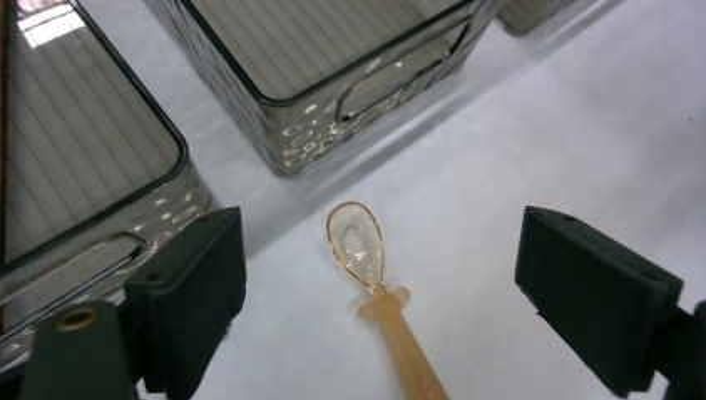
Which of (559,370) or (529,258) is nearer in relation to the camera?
(529,258)

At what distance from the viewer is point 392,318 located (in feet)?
0.58

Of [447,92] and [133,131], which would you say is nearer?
[133,131]

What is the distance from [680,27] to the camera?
11.16 inches

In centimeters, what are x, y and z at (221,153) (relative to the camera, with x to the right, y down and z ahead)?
(-7.4, -2.6, 20.3)

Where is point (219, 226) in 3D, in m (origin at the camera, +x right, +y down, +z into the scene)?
(-0.031, 0.006, 0.086)

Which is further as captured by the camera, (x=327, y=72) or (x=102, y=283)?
(x=327, y=72)

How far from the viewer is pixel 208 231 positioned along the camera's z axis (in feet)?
0.27

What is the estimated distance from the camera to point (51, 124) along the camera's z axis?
19.4cm

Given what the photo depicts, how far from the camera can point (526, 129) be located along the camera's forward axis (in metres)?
0.23

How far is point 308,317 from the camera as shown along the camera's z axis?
7.19 inches

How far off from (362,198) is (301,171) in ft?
0.12

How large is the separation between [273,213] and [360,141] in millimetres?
66

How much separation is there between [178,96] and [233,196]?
0.07m

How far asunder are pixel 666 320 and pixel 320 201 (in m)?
0.16

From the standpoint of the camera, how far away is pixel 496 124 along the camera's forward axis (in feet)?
0.77

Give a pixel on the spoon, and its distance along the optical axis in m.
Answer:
(358, 246), 0.197 m

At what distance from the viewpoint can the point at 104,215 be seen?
112mm
